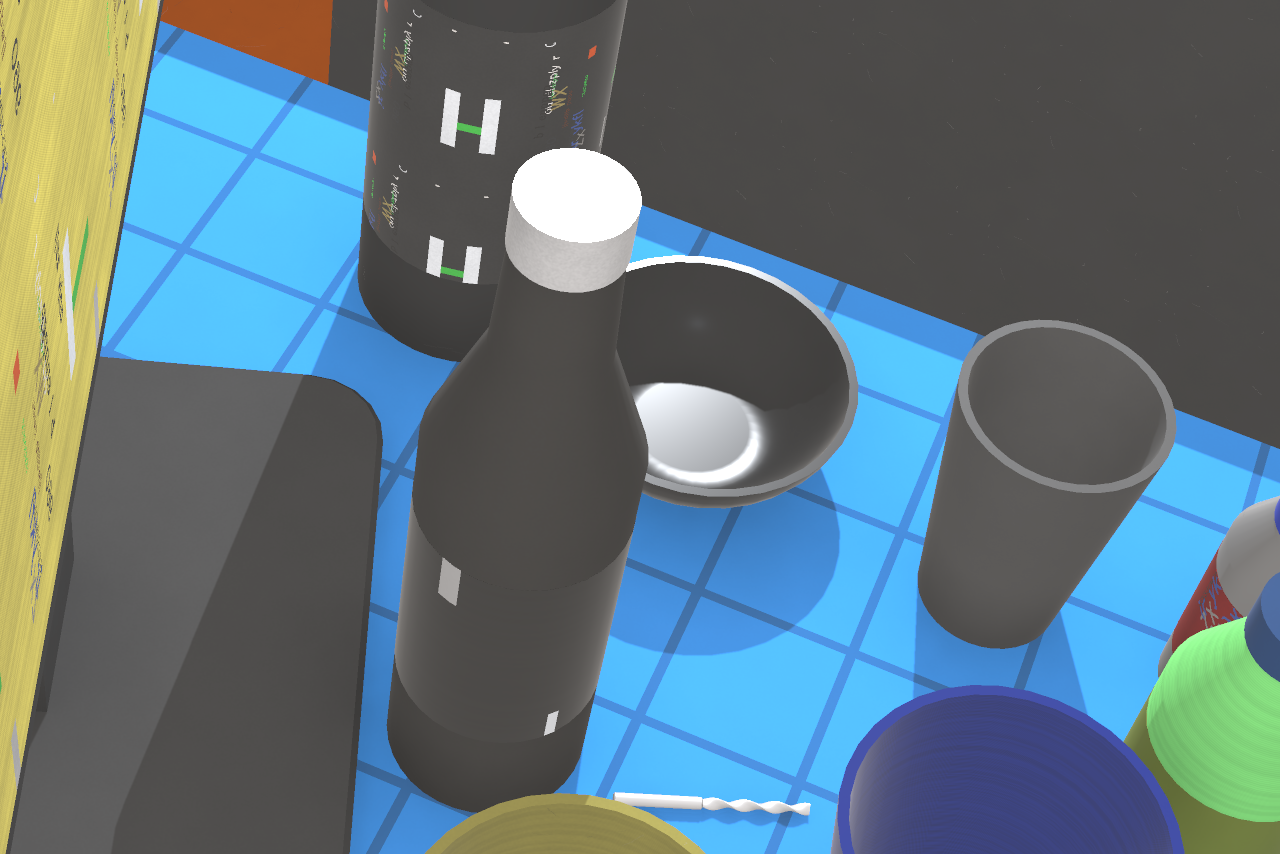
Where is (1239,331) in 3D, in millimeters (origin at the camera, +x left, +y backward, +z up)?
(-309, -1254, 49)

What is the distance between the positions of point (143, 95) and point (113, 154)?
0.075 metres

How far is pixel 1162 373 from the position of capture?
1295 millimetres

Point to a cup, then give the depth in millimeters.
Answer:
(1019, 517), 719 millimeters

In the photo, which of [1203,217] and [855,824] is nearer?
[855,824]

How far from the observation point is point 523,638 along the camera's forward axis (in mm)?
647

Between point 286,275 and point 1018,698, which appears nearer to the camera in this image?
point 1018,698

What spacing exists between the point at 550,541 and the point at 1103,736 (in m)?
0.155

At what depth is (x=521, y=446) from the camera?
599mm

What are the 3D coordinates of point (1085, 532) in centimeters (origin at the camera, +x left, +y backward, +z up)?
(-13.2, -72.3, -3.1)

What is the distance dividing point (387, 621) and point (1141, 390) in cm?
24.2

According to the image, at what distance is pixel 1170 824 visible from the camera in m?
0.624

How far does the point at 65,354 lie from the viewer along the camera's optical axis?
1.970 feet

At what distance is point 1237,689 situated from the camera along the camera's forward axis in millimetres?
634

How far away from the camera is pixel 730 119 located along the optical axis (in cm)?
128.1

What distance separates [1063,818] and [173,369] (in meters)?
0.323

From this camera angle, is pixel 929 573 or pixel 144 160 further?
pixel 144 160

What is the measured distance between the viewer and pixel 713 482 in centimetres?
80.4
